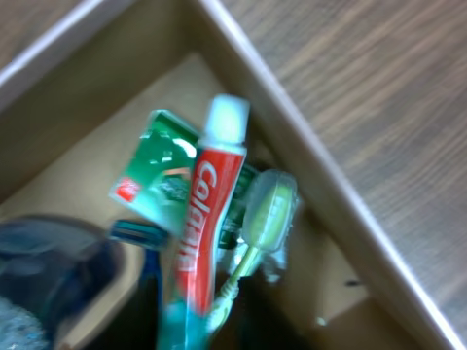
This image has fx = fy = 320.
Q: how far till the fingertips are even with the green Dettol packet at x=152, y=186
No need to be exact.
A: About 8 centimeters, forward only.
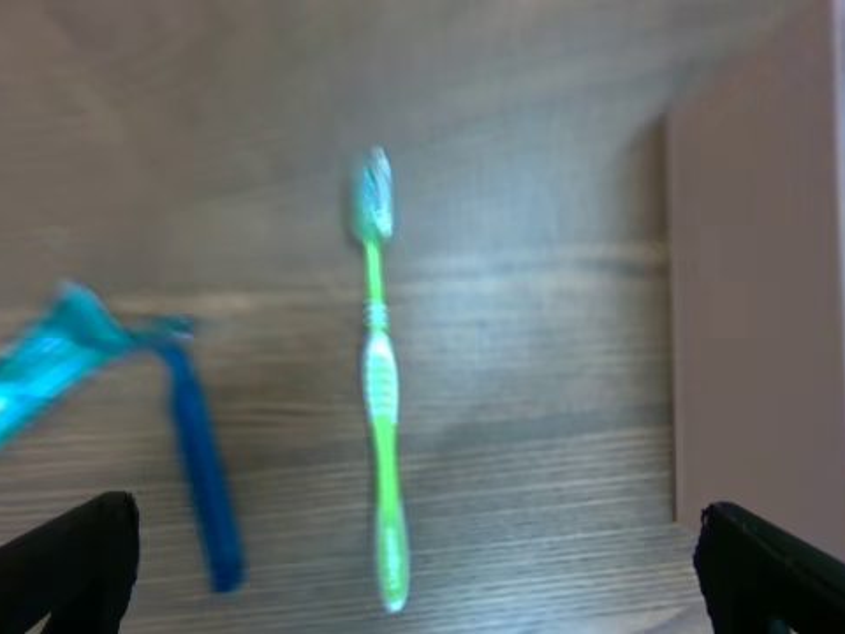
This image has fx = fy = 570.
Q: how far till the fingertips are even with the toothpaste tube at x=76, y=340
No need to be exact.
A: About 13 centimeters, forward only.
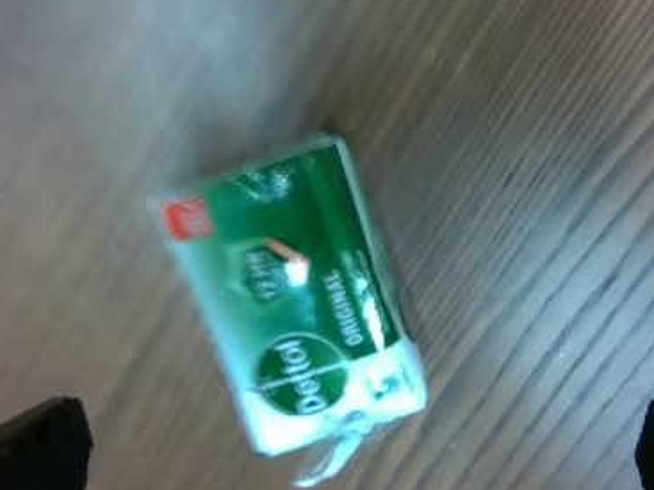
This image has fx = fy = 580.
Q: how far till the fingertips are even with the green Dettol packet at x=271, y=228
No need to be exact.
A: About 8 centimeters, forward only.
